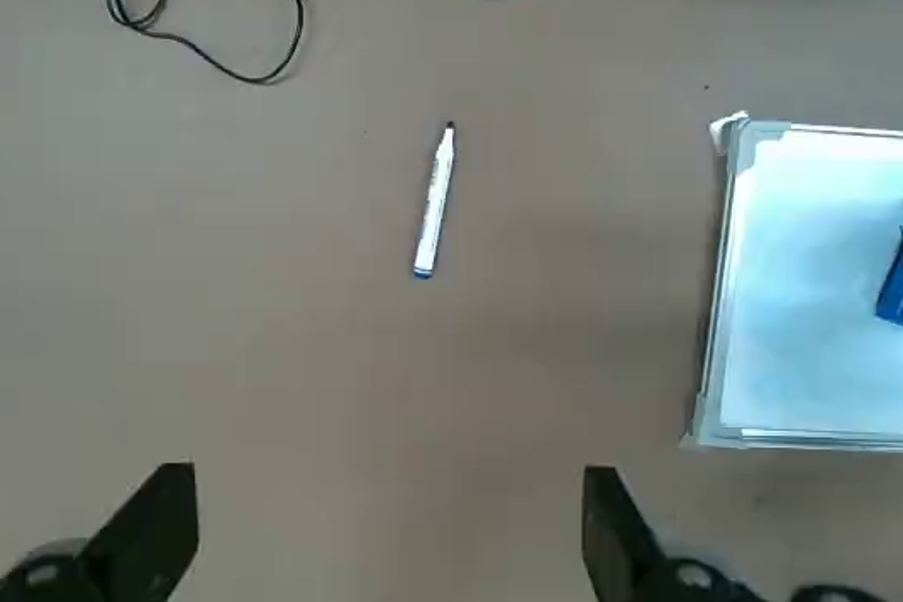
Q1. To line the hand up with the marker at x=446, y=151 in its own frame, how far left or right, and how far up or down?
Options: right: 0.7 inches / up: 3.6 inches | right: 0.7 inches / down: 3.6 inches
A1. right: 0.7 inches / up: 3.6 inches

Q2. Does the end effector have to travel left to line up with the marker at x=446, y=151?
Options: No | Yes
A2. No

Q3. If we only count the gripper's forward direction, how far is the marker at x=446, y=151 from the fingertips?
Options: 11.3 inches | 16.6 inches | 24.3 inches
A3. 16.6 inches

